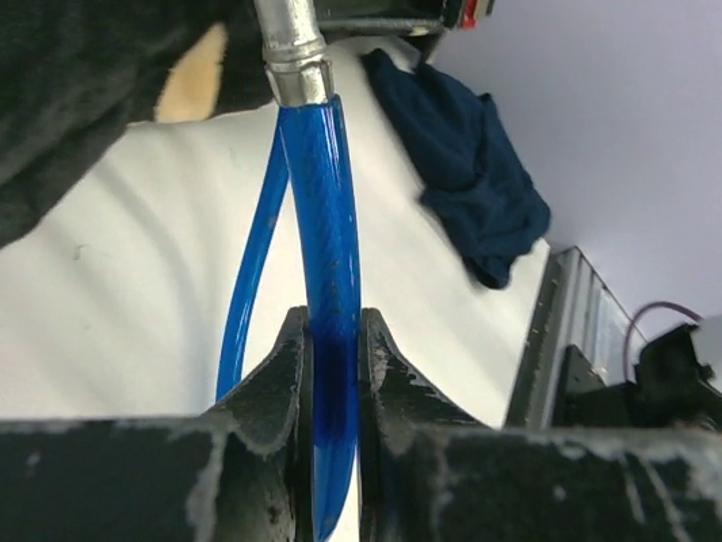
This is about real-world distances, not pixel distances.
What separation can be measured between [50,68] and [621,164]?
26.41 inches

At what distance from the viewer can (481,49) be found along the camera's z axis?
0.675m

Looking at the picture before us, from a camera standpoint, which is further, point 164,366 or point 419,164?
point 419,164

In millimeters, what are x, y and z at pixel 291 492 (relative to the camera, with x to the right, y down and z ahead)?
(-9, 28, 67)

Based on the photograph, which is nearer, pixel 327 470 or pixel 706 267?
pixel 327 470

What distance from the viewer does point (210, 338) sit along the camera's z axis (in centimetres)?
29.7

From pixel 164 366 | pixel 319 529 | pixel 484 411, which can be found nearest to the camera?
pixel 319 529

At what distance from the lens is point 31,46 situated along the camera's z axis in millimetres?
175

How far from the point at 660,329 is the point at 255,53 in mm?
714

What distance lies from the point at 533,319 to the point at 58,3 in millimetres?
543

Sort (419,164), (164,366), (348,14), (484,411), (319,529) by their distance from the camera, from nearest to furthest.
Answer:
(319,529), (348,14), (164,366), (484,411), (419,164)

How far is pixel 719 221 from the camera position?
0.669 meters

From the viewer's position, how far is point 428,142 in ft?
1.728

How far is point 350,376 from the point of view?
0.393 ft

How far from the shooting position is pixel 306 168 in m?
0.099

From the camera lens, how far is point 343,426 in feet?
0.398

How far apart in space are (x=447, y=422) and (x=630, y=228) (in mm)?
742

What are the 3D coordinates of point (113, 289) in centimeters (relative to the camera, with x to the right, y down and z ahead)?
(-12.8, 0.9, 26.8)

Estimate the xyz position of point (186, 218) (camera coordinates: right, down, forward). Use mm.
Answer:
(-107, -32, 319)

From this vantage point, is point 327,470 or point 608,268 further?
point 608,268

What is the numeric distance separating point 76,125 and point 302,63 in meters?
0.179

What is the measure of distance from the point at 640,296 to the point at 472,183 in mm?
407

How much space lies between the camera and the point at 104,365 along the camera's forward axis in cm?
25.0
